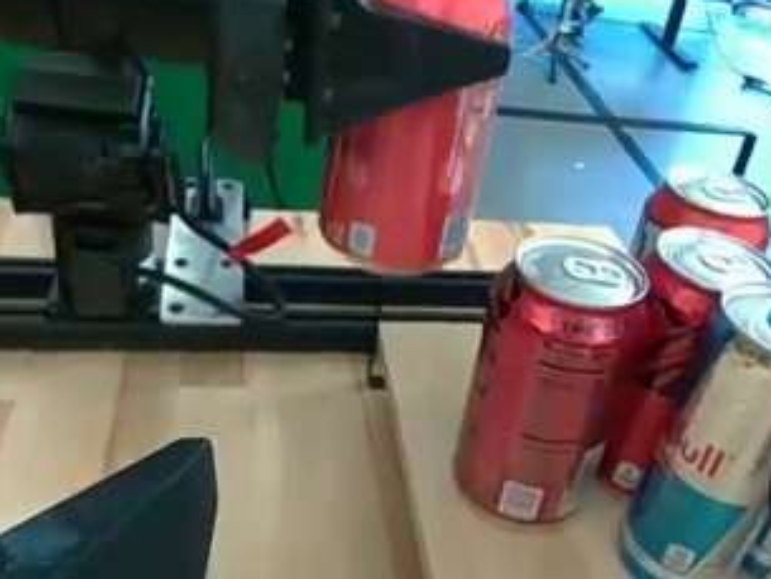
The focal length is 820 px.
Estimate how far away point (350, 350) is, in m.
0.534
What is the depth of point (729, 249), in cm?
36.1
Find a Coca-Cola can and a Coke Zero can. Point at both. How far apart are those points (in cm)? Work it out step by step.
Coca-Cola can: at (570, 289), depth ≈ 31.3 cm
Coke Zero can: at (698, 261), depth ≈ 34.8 cm
Difference in the image plane ≈ 6.2 cm
Depth difference = 34.8 − 31.3 = 3.5 cm
Total distance = √(difference in the image plane² + depth difference²) = √(6.2² + 3.5²) = 7.1 cm
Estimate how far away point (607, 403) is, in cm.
33.6
